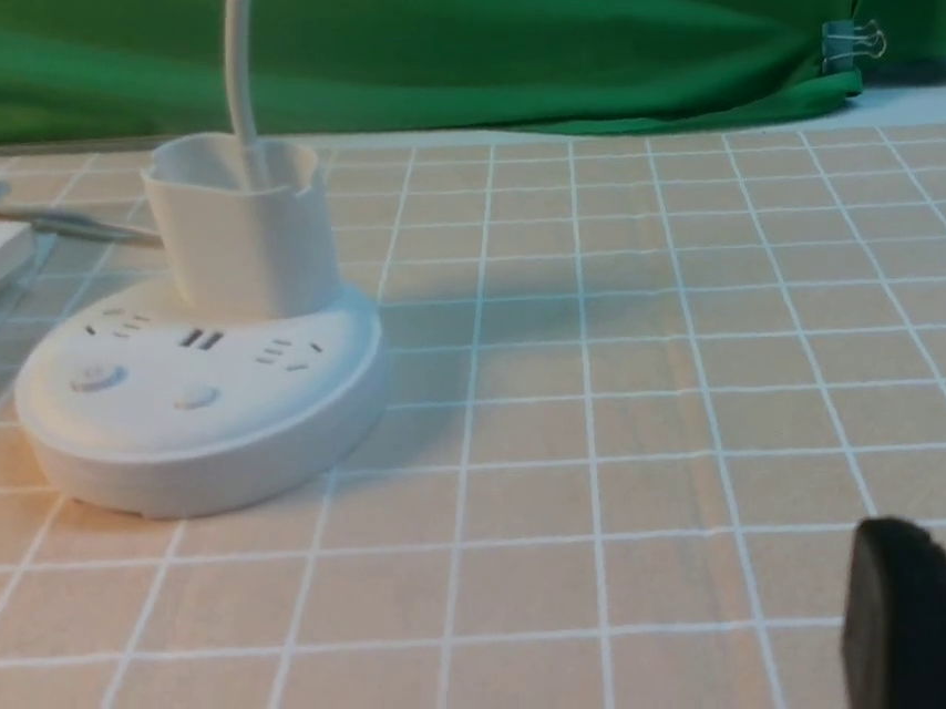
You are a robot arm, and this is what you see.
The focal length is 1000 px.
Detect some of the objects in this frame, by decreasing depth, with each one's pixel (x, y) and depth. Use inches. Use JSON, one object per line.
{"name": "white plastic cup", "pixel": [235, 253], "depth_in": 15.2}
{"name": "white round base", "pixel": [145, 403], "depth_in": 13.9}

